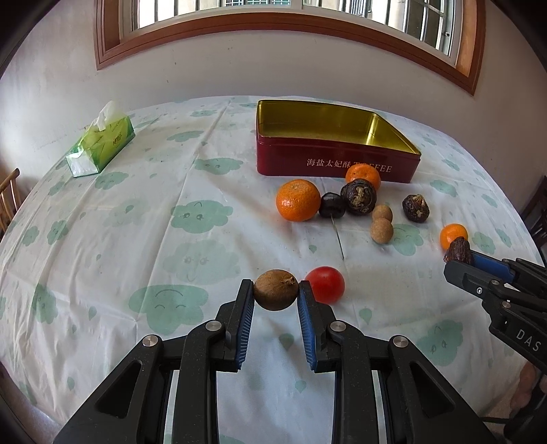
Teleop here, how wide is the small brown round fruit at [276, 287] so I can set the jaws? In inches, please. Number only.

0.9

